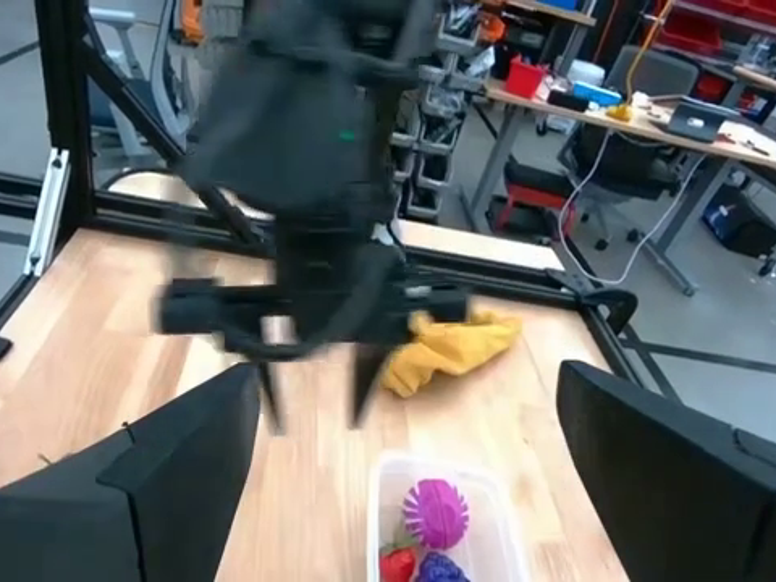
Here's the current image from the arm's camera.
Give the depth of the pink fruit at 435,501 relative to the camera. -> Approx. 16.6 inches.
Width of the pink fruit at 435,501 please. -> Approx. 2.1 inches.
